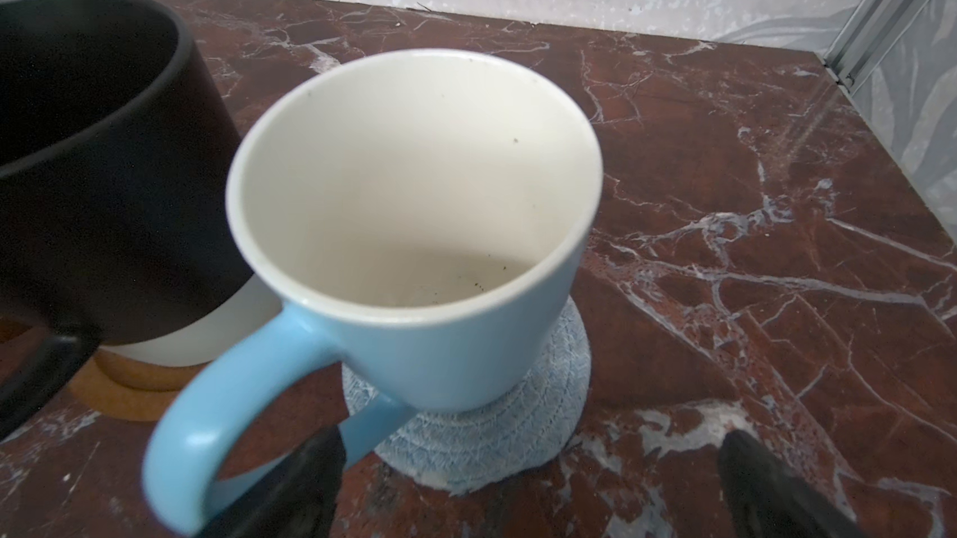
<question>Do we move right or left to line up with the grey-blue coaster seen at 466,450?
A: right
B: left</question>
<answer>B</answer>
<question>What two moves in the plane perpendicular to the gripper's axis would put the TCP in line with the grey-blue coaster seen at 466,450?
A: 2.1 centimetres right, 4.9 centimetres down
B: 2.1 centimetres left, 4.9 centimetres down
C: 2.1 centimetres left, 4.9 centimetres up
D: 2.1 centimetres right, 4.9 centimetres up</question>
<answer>B</answer>
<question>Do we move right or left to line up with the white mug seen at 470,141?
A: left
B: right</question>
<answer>A</answer>
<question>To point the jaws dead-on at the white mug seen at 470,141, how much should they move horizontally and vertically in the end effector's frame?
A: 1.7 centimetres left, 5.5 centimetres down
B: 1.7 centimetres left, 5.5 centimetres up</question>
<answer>B</answer>
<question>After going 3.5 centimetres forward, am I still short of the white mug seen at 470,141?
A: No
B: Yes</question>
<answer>B</answer>
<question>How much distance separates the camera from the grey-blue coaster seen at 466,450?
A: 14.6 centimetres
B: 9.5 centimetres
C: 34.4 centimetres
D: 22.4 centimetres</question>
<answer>A</answer>
